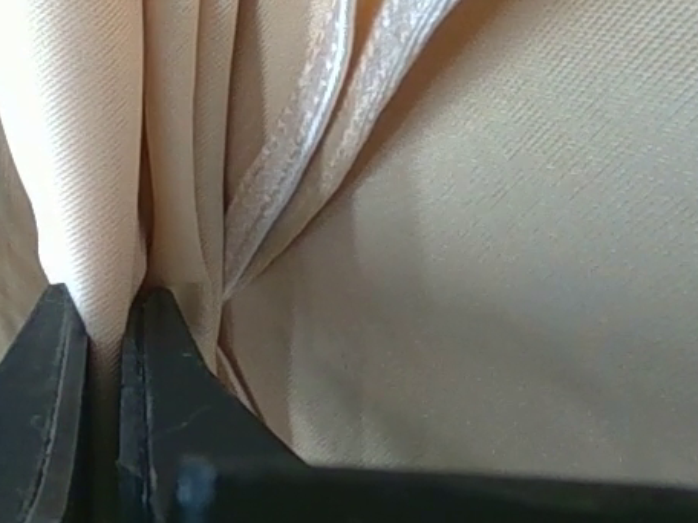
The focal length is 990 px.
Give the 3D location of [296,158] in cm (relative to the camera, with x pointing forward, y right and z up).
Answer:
(12.5, -0.7, 1.3)

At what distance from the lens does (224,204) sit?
143 mm

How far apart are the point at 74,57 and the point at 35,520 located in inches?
2.63

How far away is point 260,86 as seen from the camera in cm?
13.2

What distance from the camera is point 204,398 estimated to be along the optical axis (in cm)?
9.9

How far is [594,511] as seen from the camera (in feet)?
0.121

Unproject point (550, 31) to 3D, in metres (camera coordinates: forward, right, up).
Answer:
(0.093, 0.017, 0.021)

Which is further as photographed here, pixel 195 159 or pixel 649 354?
pixel 195 159

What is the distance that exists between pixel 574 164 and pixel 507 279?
0.62 inches

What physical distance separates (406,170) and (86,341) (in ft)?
0.138

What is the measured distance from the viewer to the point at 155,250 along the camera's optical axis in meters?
0.136

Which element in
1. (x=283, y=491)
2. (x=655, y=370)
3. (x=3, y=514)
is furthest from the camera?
(x=655, y=370)

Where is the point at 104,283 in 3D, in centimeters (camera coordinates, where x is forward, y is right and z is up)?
(12.3, -3.1, -0.3)

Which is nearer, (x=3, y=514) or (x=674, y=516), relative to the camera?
(x=674, y=516)

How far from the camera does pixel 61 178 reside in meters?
0.119

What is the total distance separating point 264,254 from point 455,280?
36mm

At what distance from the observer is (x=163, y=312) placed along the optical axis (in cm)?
12.9

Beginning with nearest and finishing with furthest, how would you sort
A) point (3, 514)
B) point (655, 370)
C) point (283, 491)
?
point (283, 491), point (3, 514), point (655, 370)

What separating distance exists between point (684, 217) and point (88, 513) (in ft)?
0.215

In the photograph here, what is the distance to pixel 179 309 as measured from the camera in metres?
0.132

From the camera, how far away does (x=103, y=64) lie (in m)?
0.117

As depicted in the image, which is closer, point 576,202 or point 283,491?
point 283,491
